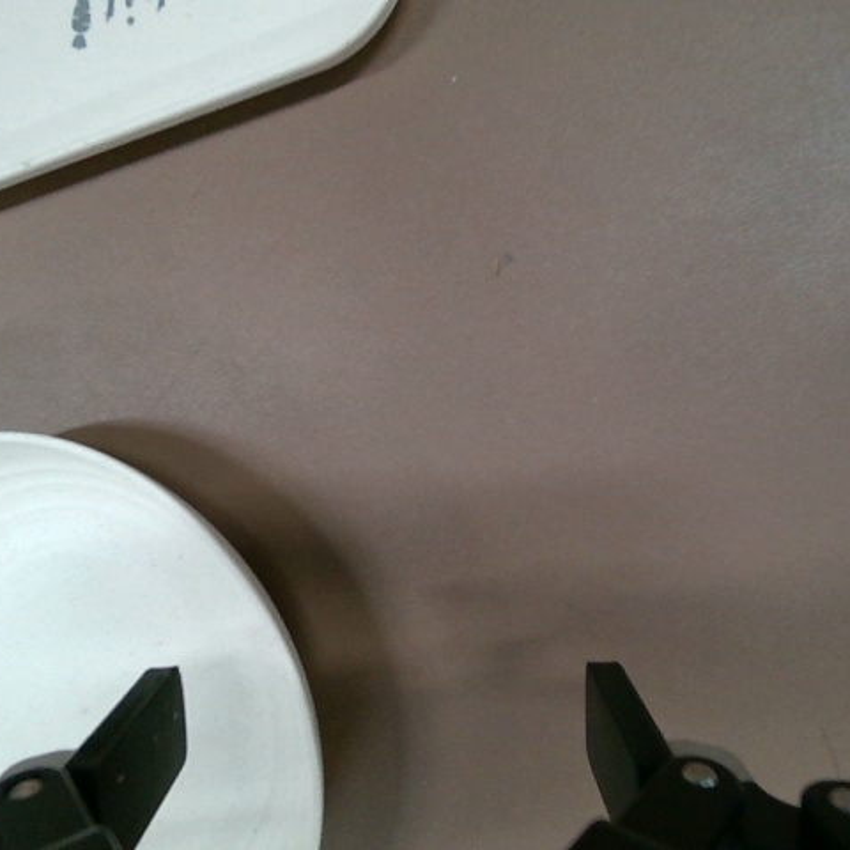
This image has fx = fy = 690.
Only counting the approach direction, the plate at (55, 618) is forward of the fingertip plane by six centimetres.
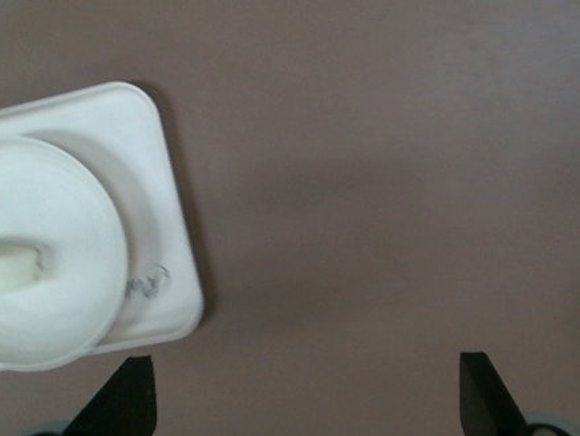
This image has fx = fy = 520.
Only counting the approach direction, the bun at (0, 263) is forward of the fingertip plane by twenty-five centimetres.
